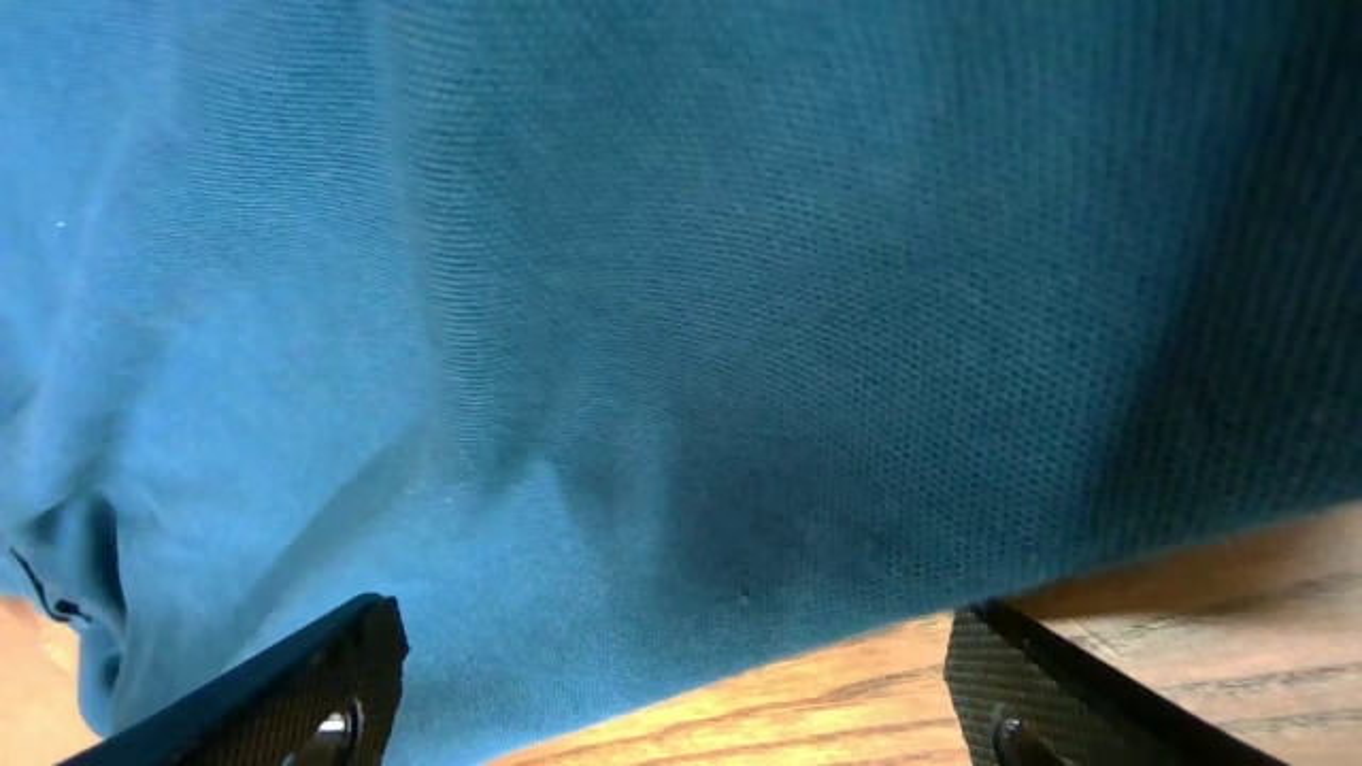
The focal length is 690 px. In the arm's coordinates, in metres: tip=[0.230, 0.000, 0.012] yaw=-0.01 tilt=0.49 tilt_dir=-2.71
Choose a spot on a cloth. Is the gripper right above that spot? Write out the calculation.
Cloth: pixel (688, 332)
Spot straight below the gripper: (735, 523)
Offset right in the image ≈ -0.011 m
Offset up in the image ≈ 0.031 m
Image right, in the arm's axes = (cos(yaw), sin(yaw)) = (cos(-0.01), sin(-0.01)) = (1.000, -0.010)
Image up, in the arm's axes = (-sin(yaw), cos(yaw)) = (0.010, 1.000)
Move = offset right * image right + offset up * image up = -0.011 * (1.000, -0.010) + 0.031 * (0.010, 1.000) = (-0.011, 0.031) m
New position = tip + move = (0.230, 0.000) + (-0.011, 0.031) = (0.219, 0.031) m
Distance to move = sqrt((-0.011)^2 + 0.031^2) = 0.033 m
Lined up (within 0.02 m)? 0.033 >= 0.02, so no
